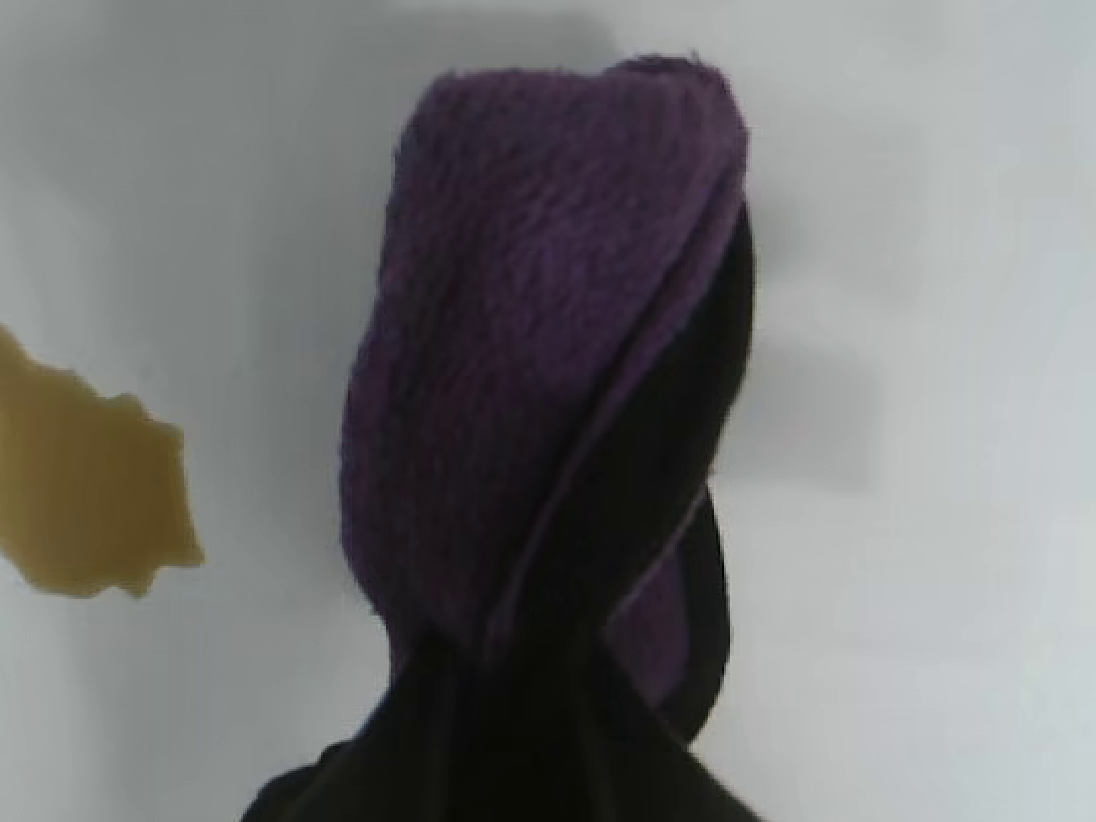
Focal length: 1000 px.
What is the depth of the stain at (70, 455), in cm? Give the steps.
Real span ≈ 6.2 cm
Opposite edges: (10, 331), (138, 595)
Span in pixels = sqrt((138 - 10)^2 + (595 - 331)^2) = 293 px
Distance = focal length * real span / span in pixels = 1000 * 6.2 / 293 = 21.2 cm
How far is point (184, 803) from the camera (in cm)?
23.1
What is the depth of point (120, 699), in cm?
22.9
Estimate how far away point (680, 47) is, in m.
0.166
